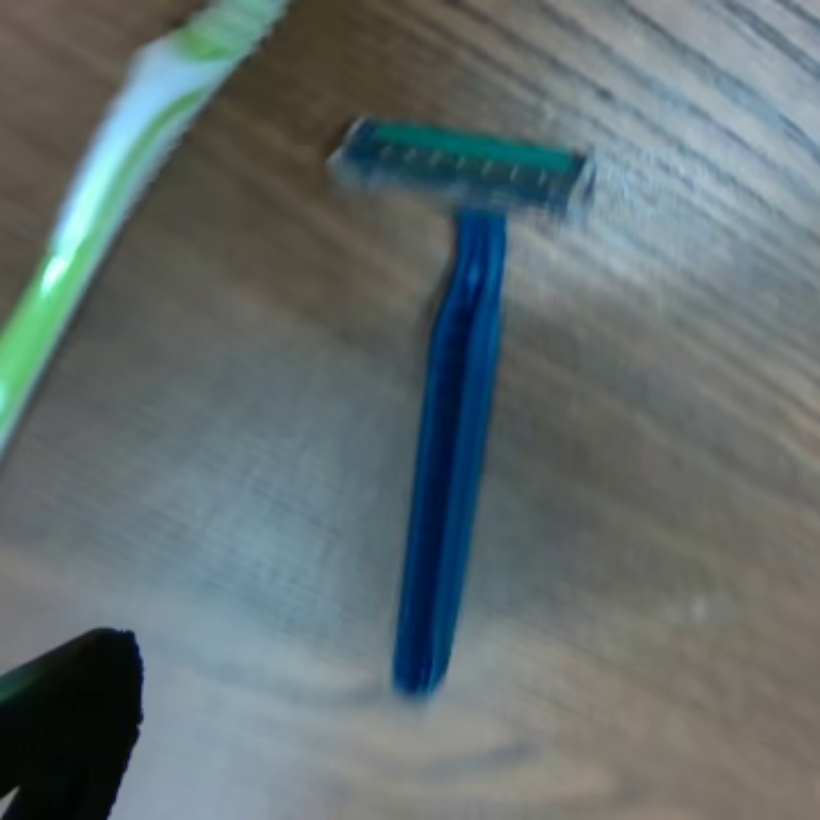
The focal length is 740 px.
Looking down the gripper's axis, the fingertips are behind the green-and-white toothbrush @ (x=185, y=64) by 5.4 cm.
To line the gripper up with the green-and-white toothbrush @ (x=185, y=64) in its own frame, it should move 4.6 cm to the left and 7.0 cm up.
